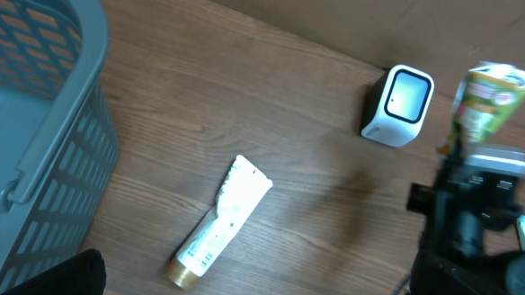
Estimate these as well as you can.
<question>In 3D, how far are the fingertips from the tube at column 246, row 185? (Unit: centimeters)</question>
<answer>36.8 centimeters in a straight line.</answer>
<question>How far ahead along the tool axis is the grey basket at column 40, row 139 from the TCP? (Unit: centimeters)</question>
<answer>11.0 centimeters.</answer>
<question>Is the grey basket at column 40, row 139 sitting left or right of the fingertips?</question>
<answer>The grey basket at column 40, row 139? left.</answer>
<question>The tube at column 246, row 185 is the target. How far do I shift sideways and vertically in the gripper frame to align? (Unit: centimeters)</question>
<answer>Move the gripper 1.1 centimeters left and 16.4 centimeters down.</answer>
